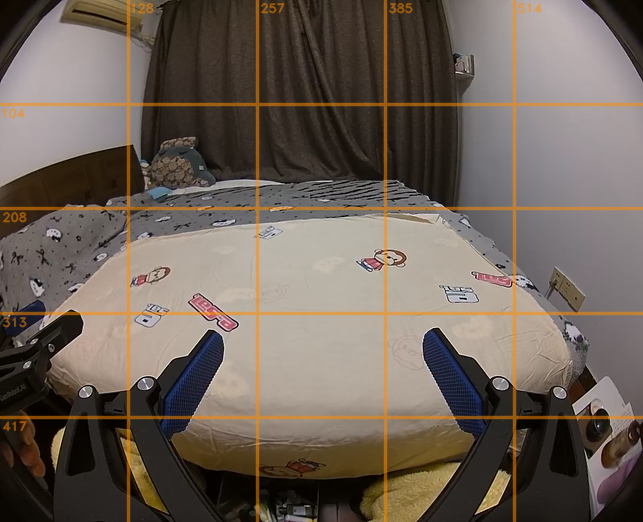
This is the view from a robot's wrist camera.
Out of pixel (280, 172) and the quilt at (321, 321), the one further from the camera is pixel (280, 172).
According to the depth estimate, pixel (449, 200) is 6 ft from the camera.
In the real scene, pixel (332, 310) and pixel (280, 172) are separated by 5 ft, point to point.
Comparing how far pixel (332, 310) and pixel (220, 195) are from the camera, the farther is pixel (220, 195).
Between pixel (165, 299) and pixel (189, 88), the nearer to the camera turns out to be pixel (165, 299).
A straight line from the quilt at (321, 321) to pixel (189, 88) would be 7 ft long.
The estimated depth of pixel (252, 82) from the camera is 5 ft.
